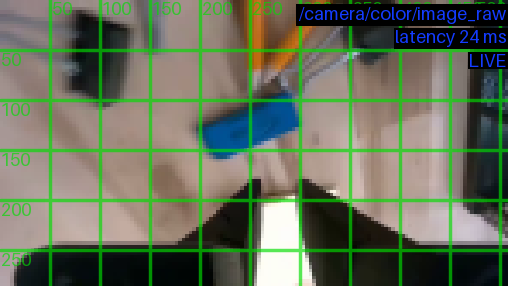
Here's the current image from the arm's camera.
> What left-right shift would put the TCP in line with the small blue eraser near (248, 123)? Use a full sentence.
In the left-right direction, the small blue eraser near (248, 123) is displaced from the claw by 16 mm to the left.
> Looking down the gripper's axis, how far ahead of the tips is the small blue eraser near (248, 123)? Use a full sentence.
Along where the gripper points, the separation between its tips and the small blue eraser near (248, 123) is 24 mm.
